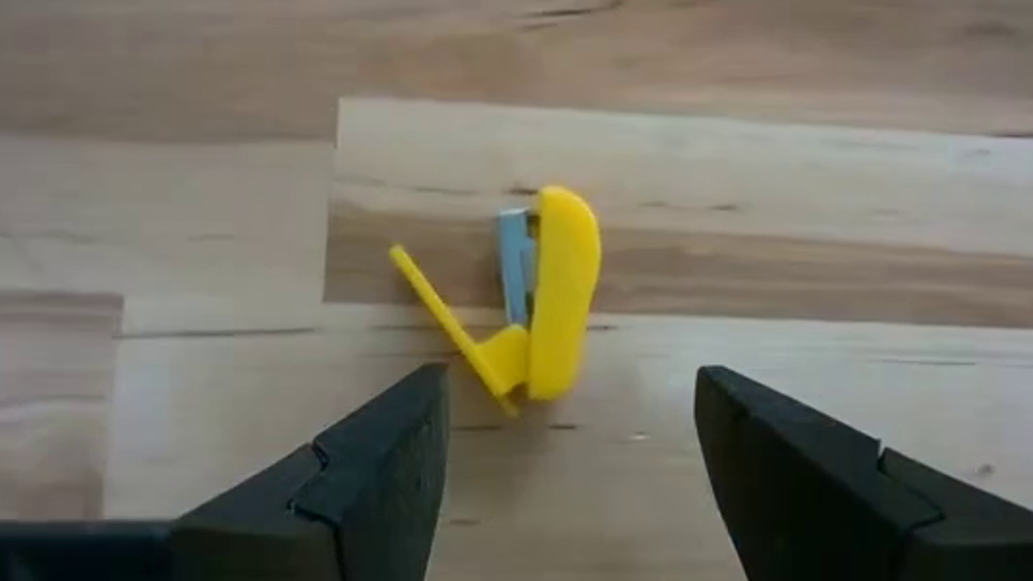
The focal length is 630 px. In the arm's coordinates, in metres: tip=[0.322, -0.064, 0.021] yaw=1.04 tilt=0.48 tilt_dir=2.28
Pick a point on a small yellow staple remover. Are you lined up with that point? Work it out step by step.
Small yellow staple remover: pixel (526, 356)
Spot straight below the gripper: (560, 390)
Error right in the picture ≈ -0.006 m
Error up in the picture ≈ 0.006 m
Picture right, in the arm's axes = (cos(yaw), sin(yaw)) = (cos(1.04), sin(1.04)) = (0.506, 0.862)
Picture up, in the arm's axes = (-sin(yaw), cos(yaw)) = (-0.862, 0.506)
Move = error right · picture right + error up · picture up = -0.006 · (0.506, 0.862) + 0.006 · (-0.862, 0.506) = (-0.008, -0.002) m
New position = tip + move = (0.322, -0.064) + (-0.008, -0.002) = (0.314, -0.066) m
Distance to move = √((-0.008)² + (-0.002)²) = 0.008 m
Lined up (within 0.02 m)? 0.008 < 0.02, so yes
